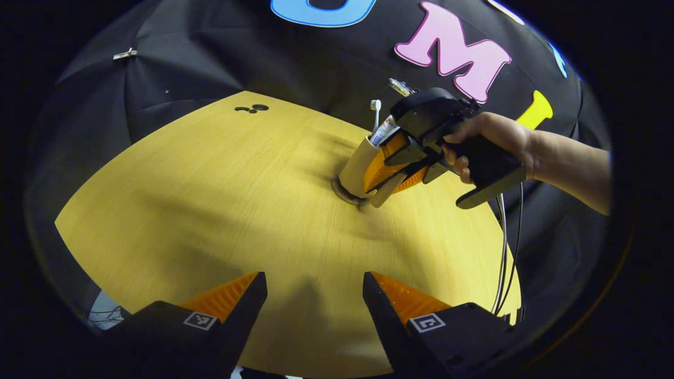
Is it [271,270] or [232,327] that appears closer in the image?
[232,327]

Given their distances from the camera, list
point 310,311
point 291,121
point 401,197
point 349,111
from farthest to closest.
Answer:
point 349,111 > point 291,121 > point 401,197 > point 310,311

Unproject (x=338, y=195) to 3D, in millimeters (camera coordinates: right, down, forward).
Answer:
(4, 12, 355)

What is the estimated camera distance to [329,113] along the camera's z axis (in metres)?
0.64

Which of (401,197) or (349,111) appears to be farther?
(349,111)

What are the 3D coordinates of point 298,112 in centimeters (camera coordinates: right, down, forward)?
(-11.9, -28.5, 58.5)

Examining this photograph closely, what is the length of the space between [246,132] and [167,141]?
188mm

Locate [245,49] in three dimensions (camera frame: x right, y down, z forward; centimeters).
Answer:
(-27.5, -51.1, 41.9)

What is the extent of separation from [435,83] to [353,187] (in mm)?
479

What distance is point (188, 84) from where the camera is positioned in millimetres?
425

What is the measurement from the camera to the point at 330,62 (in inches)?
18.82

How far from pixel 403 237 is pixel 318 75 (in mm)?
567

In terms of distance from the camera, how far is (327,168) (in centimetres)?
40.8

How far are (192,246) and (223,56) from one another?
0.66 meters

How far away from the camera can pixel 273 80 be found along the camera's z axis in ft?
1.78

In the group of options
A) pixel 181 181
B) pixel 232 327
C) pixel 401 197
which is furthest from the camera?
pixel 401 197

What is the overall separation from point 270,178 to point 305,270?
18.5 cm

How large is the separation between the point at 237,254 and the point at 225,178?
0.486ft

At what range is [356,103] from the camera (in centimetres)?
59.3

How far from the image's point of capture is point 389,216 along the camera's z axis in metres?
0.37

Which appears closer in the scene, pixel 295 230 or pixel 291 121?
pixel 295 230

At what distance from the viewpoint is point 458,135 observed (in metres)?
0.18

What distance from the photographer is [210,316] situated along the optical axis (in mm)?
62
